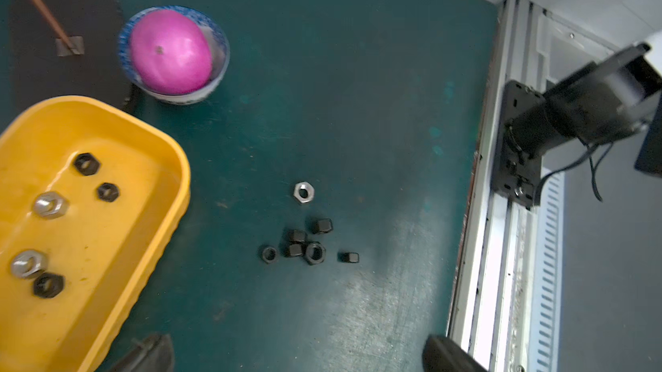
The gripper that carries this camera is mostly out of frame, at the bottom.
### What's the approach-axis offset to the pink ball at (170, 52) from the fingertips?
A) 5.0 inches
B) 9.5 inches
B

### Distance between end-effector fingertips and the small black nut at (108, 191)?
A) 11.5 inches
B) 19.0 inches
A

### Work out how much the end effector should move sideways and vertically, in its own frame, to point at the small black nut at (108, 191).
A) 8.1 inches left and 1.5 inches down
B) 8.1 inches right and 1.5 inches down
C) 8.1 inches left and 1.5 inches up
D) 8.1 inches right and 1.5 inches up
A

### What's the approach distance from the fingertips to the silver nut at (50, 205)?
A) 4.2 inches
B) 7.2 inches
B

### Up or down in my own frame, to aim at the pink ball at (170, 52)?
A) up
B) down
A

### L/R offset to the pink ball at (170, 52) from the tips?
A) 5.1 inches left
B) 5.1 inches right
A

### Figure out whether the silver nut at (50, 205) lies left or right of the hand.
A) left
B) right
A

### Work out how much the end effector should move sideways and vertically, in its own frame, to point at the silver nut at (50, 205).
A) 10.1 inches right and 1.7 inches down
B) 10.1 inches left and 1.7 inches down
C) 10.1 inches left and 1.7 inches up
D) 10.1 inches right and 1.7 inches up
B

